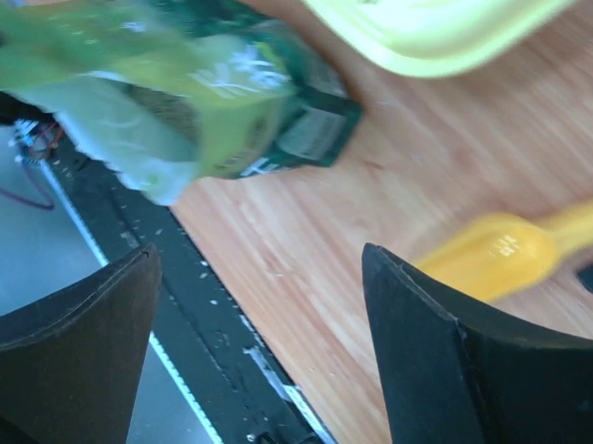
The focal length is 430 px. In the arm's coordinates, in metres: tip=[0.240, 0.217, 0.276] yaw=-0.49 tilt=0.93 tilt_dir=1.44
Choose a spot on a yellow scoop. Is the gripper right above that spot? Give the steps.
Yellow scoop: at (509, 249)
Where the gripper would land: (383, 214)
Gap right in the picture ≈ 0.099 m
Gap up in the picture ≈ -0.024 m
Picture right, in the arm's axes = (cos(yaw), sin(yaw)) = (cos(-0.49), sin(-0.49)) = (0.882, -0.471)
Picture up, in the arm's axes = (-sin(yaw), cos(yaw)) = (0.471, 0.882)
Move = gap right × picture right + gap up × picture up = 0.099 × (0.882, -0.471) + (-0.024) × (0.471, 0.882) = (0.076, -0.068) m
New position = tip + move = (0.240, 0.217) + (0.076, -0.068) = (0.316, 0.149) m
Distance to move = √(0.076² + (-0.068)²) = 0.102 m
Lined up (within 0.02 m)? 0.102 ≥ 0.02, so no
